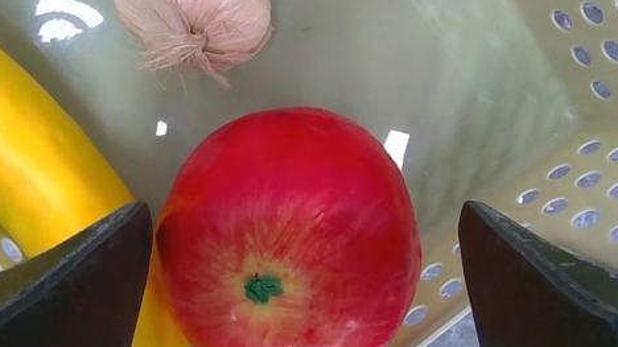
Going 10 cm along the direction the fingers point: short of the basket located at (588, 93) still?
no
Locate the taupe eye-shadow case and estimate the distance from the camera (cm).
I'd need a view that shows the taupe eye-shadow case, and this one doesn't.
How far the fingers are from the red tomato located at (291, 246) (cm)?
~2.0 cm
